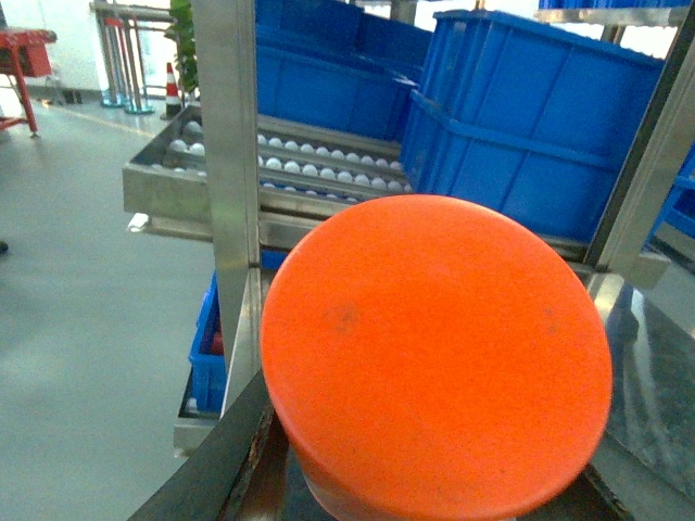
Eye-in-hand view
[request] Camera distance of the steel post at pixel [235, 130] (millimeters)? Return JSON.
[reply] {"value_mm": 553}
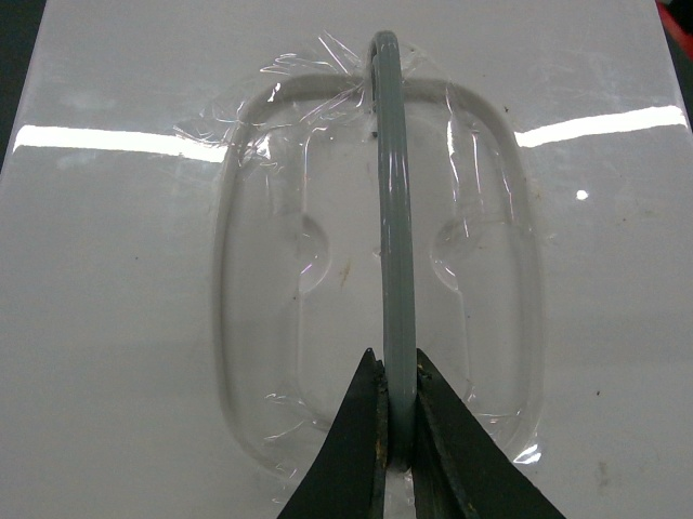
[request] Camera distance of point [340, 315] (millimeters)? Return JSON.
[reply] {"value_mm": 130}
